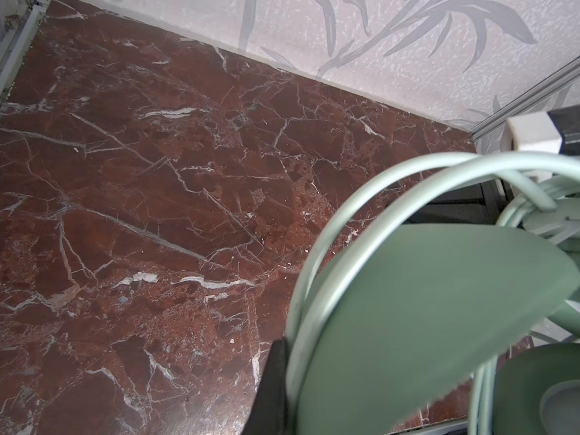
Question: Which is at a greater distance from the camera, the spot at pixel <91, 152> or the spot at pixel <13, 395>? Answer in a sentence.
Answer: The spot at pixel <91, 152> is the farther one.

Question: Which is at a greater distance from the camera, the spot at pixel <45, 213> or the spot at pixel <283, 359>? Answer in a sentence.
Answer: The spot at pixel <45, 213> is the farther one.

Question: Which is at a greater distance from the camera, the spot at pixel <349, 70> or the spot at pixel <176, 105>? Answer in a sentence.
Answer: The spot at pixel <349, 70> is the farther one.

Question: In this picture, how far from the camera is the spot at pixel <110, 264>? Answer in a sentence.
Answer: The camera is 354 mm from the spot at pixel <110, 264>.

